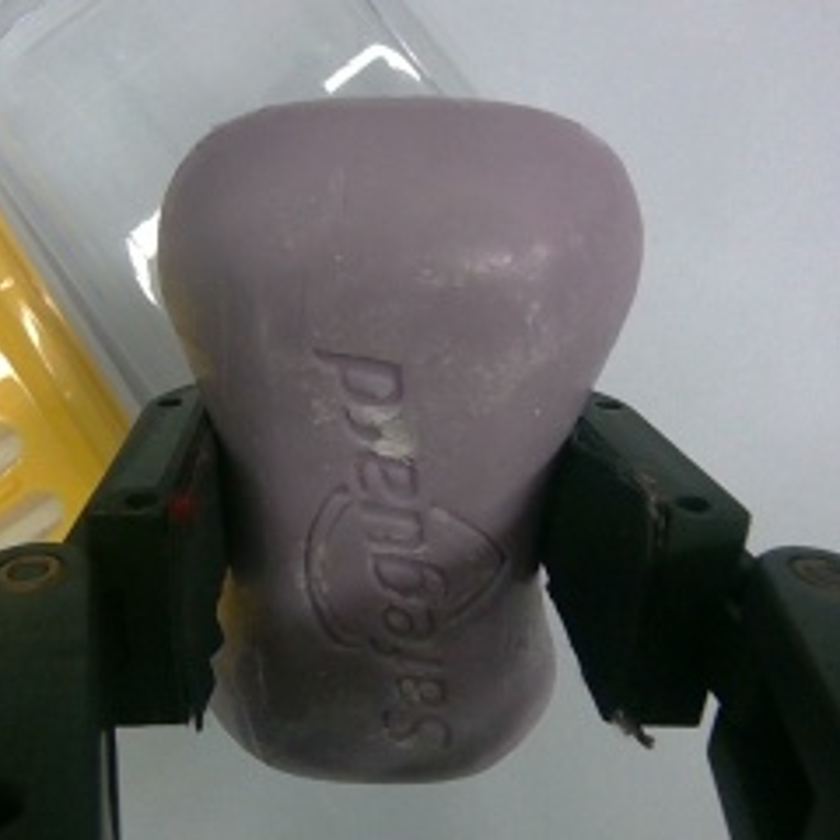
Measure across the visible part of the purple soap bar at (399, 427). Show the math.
Real size ≈ 7.7 cm
Edge pixels: (399, 103), (399, 778)
Size in the image = 778 - 103 = 675 px
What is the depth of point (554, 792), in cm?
17.1
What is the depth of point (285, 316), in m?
0.07
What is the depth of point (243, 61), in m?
0.18
